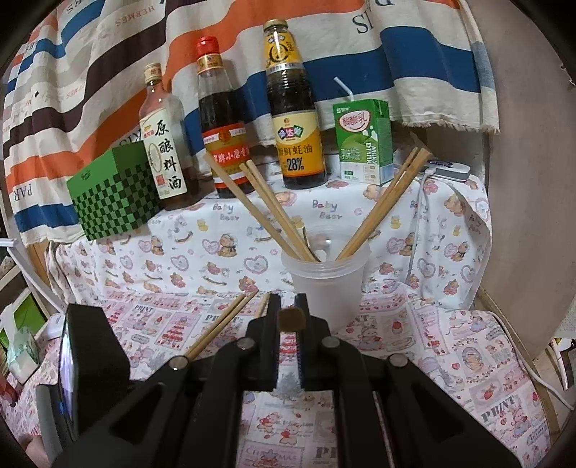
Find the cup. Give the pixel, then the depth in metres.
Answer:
(328, 284), 0.207 metres

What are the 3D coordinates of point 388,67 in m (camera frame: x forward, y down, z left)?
(0.197, -0.231, -0.134)

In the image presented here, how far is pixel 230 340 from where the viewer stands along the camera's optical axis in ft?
0.838

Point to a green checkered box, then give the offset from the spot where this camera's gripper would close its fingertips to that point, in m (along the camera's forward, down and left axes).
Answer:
(112, 194), offset (0.123, -0.110, 0.267)

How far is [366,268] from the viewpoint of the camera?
303 mm

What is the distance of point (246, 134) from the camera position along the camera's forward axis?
0.309m

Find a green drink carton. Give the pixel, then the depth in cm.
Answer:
[362,140], 23.6 cm

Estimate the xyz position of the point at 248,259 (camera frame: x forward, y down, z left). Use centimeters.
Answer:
(31.5, 2.4, 5.4)

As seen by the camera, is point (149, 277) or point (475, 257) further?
point (149, 277)

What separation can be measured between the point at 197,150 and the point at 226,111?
8.6cm

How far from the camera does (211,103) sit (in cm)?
24.4

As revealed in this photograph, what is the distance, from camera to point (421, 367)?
161 millimetres

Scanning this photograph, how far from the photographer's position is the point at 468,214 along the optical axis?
24.0 centimetres

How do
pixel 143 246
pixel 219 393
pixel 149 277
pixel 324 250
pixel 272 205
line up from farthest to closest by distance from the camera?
pixel 149 277 > pixel 143 246 > pixel 324 250 > pixel 272 205 > pixel 219 393

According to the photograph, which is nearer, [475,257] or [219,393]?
[219,393]

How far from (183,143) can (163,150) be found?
3.4cm

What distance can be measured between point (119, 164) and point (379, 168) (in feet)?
1.159

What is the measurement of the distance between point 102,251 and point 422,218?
57.2 centimetres

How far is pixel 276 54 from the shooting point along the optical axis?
19.4cm

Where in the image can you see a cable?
(419, 207)

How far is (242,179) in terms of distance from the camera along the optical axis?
0.292 meters
